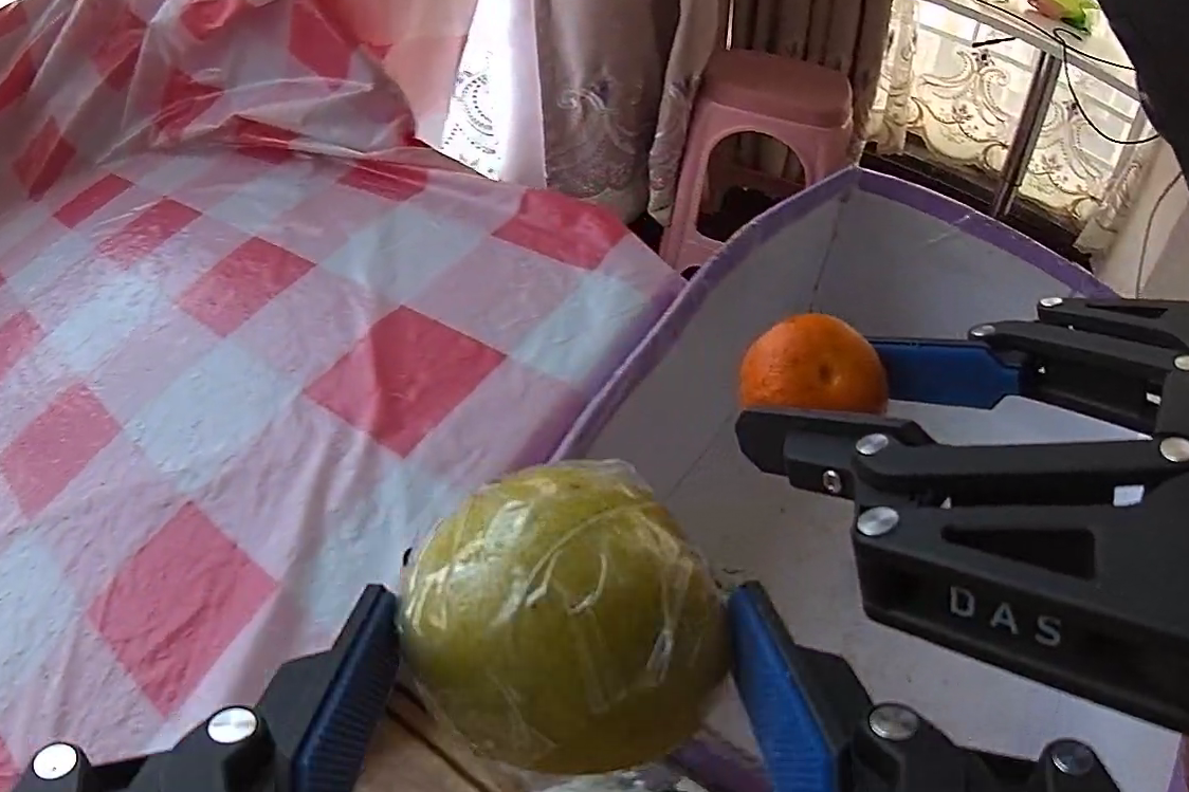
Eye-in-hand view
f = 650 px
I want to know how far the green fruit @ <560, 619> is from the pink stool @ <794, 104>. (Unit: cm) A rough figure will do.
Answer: 110
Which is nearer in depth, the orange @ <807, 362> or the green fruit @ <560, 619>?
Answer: green fruit
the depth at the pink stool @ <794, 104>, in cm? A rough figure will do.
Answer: 95
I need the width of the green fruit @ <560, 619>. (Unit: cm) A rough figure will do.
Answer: 5
